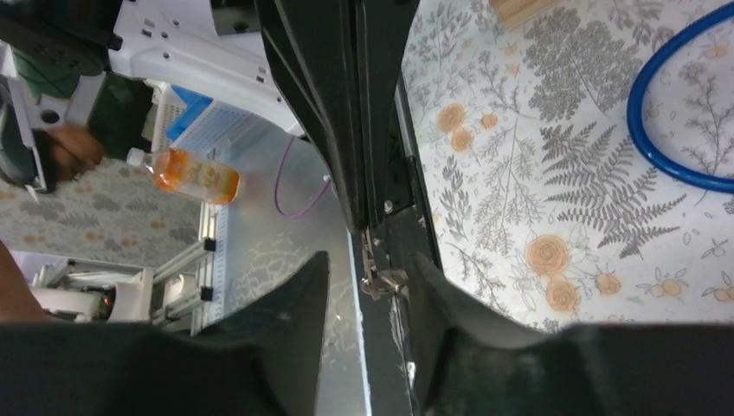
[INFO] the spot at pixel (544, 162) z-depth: 39.0 centimetres
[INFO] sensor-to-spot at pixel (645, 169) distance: 33.0 centimetres
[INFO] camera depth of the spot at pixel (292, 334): 7.8 centimetres
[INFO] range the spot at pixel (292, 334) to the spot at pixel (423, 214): 40.4 centimetres
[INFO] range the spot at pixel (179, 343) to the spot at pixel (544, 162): 41.0 centimetres
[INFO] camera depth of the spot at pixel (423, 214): 47.3 centimetres
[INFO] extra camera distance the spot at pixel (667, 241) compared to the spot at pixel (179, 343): 26.6 centimetres
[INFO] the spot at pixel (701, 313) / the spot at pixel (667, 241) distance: 5.8 centimetres
